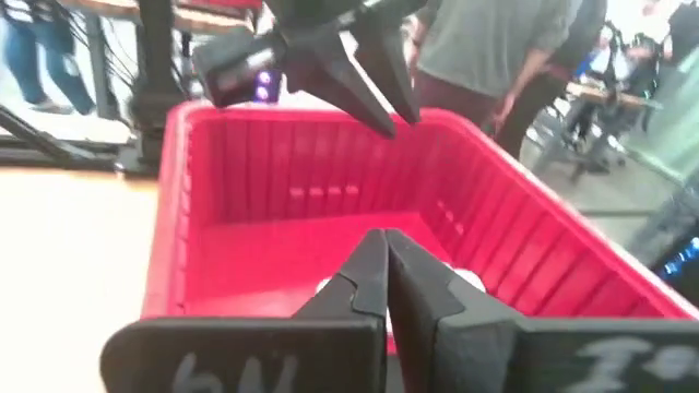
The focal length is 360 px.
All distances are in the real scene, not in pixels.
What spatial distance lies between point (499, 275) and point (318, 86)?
40.4 centimetres

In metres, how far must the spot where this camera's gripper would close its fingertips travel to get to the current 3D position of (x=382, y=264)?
0.03

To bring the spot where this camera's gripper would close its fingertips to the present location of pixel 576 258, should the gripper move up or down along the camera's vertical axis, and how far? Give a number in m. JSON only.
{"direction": "down", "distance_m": 0.051}

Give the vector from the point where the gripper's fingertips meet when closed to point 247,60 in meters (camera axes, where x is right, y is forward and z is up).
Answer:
(-0.069, 0.095, 0.096)

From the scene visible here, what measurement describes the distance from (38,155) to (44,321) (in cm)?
34.1

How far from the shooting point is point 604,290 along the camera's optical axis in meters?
0.37

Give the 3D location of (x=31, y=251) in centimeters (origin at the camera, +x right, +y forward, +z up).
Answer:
(-42.0, 46.7, -7.4)

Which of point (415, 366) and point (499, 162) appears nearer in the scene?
point (415, 366)

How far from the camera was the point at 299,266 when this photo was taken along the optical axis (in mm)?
542

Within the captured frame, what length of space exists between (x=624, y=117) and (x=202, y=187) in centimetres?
409.4

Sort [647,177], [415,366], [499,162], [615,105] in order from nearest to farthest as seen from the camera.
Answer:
[415,366], [499,162], [615,105], [647,177]

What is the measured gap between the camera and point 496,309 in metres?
0.06

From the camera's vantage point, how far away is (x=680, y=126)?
12.971 ft

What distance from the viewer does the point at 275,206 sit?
1.929 ft

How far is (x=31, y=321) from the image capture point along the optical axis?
0.40m

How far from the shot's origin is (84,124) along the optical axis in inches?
27.87

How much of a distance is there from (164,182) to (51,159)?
424mm

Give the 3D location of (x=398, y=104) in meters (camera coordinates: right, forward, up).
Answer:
(0.035, 0.252, 0.065)

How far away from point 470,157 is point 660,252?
2766 millimetres

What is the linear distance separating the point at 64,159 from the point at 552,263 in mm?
766

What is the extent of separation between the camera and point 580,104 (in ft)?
10.18

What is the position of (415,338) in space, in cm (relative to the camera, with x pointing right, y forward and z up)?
(1.3, 7.1, -2.9)

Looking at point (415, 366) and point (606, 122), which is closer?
point (415, 366)

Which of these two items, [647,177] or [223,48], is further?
[647,177]

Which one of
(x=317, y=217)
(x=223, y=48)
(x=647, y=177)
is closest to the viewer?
(x=223, y=48)

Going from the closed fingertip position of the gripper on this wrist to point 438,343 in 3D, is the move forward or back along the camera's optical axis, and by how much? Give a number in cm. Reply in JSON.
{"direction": "back", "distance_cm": 5.1}

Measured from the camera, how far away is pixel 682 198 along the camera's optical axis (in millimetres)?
2503
